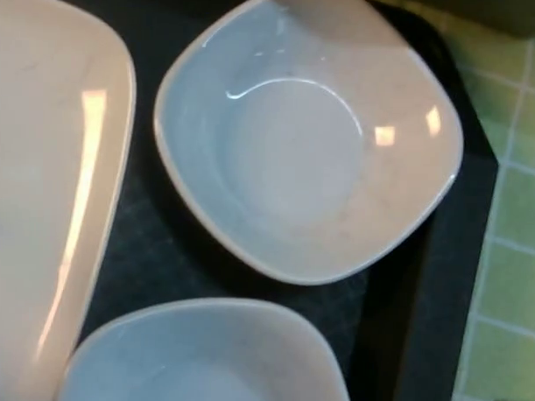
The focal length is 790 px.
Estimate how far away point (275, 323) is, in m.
0.338
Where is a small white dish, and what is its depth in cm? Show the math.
Location: (308, 130)
Edge pixels: (210, 28), (401, 241)
Apparent size = √((401 − 210)² + (241 − 28)²) = 286 px
Physical size ≈ 12.6 cm
Depth = focal length × physical size ÷ apparent size = 790 × 12.6 ÷ 286 = 34.8 cm
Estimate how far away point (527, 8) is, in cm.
35.6
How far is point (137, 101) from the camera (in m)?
0.367
